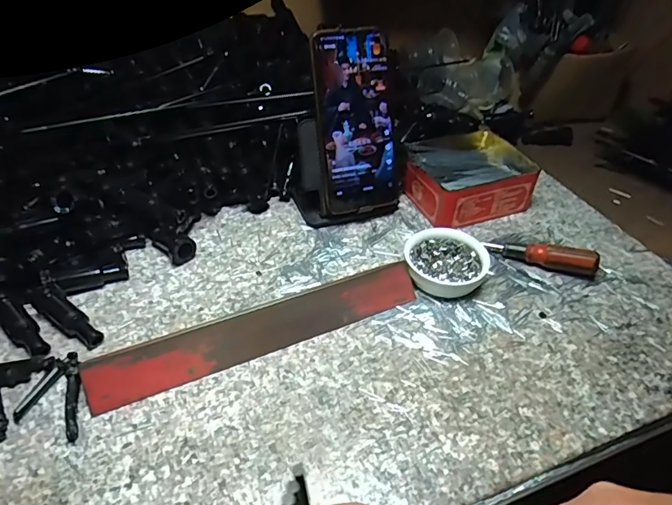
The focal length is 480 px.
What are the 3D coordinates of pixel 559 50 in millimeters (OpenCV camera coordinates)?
(308, -279, 663)

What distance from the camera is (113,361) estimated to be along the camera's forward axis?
1.091 feet

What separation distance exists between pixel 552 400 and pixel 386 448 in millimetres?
129

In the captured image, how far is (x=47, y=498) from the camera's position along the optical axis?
0.938 ft

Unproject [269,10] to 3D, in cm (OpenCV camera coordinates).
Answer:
(-9.0, -32.8, 65.4)

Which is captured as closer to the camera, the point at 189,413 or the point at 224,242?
the point at 189,413

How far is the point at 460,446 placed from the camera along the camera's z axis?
31.8 centimetres

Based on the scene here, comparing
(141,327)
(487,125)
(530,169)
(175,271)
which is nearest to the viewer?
(141,327)

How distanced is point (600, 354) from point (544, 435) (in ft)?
0.317

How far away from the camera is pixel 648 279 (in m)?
0.449

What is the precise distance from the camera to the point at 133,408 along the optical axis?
333 millimetres

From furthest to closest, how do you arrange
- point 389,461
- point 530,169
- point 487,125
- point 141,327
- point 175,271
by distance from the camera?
point 487,125 > point 530,169 > point 175,271 > point 141,327 > point 389,461

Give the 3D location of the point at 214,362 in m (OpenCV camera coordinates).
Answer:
(-0.090, 0.082, 0.356)

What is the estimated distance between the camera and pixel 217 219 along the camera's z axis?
50.1 centimetres

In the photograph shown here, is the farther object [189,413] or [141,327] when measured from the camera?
[141,327]

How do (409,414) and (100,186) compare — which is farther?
(100,186)

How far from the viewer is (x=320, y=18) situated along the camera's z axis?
69.2 cm

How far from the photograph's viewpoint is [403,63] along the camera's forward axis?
2.279 feet

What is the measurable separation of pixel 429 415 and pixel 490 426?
41mm

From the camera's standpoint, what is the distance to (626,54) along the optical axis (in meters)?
0.743

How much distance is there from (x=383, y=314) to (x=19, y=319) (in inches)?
11.27

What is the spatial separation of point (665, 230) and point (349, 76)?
405 millimetres

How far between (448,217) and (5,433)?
39.9 centimetres
